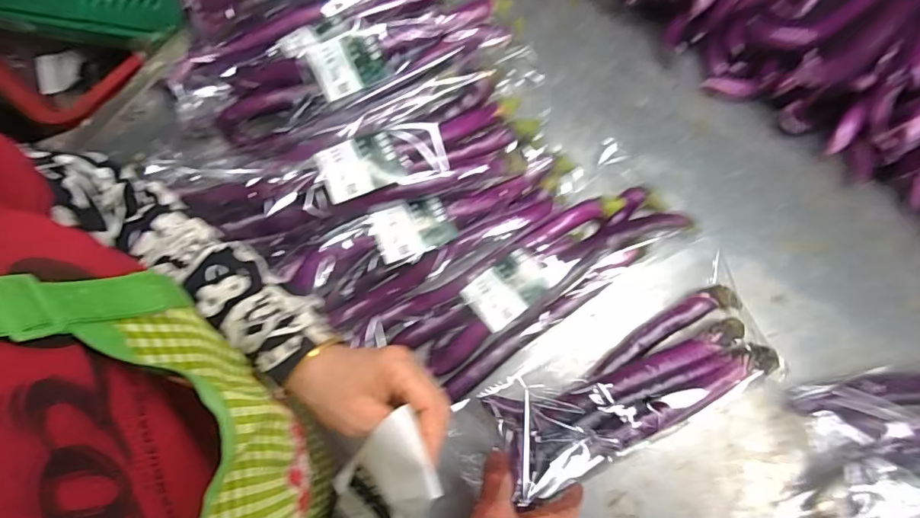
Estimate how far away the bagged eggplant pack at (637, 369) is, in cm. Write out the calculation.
Edges: (500, 439), (746, 308)
Real size ≈ 28.4 cm
Size in the image = sqrt((746 - 500)^2 + (439 - 308)^2) = 279 px
Focal length ≈ 490 px
Depth = focal length * real size / size in the image = 490 * 28.4 / 279 = 49.9 cm
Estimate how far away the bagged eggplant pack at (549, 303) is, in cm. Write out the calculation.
Edges: (428, 367), (652, 198)
Real size ≈ 30.5 cm
Size in the image = sqrt((652 - 428)^2 + (367 - 198)^2) = 281 px
Depth = focal length * real size / size in the image = 490 * 30.5 / 281 = 53.2 cm
